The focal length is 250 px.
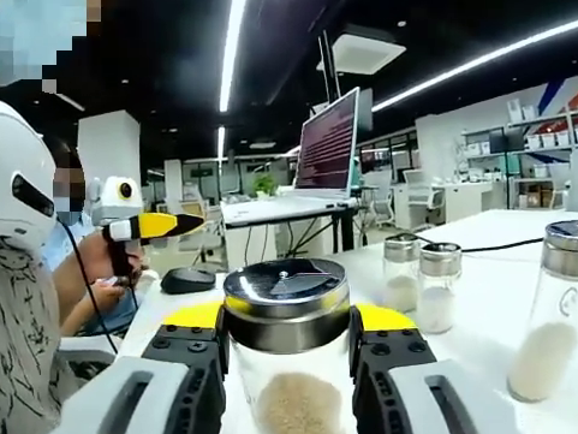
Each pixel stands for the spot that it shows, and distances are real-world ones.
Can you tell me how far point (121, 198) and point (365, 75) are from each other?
409.9 cm

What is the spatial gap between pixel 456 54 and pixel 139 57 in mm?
4414

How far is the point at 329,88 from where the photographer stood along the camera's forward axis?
0.657 m

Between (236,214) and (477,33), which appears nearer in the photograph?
(236,214)

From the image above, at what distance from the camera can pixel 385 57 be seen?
103.74 inches

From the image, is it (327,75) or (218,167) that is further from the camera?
(218,167)

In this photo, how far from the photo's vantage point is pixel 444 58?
2.655 m

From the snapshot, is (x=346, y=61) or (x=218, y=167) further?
(x=218, y=167)

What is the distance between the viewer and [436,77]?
117.26 inches

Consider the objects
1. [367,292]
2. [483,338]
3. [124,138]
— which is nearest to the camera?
[483,338]

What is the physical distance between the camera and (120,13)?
1.471 m

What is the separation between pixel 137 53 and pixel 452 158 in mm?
5780

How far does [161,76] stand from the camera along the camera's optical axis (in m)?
2.963

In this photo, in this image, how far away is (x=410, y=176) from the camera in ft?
11.489

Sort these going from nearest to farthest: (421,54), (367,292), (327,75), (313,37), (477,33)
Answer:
(367,292) < (313,37) < (327,75) < (477,33) < (421,54)

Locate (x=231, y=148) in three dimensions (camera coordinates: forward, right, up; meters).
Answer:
(5.122, -1.232, 1.440)

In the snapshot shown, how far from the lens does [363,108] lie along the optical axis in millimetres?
1694

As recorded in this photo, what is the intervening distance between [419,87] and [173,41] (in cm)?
373.6

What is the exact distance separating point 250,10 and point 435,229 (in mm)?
2566

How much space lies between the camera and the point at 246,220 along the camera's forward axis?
44.6 cm

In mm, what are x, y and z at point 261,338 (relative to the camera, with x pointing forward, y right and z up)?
(87, -10, -46)

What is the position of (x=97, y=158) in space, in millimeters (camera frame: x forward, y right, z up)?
(3447, -3402, 942)

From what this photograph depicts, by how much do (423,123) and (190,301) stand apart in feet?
19.101
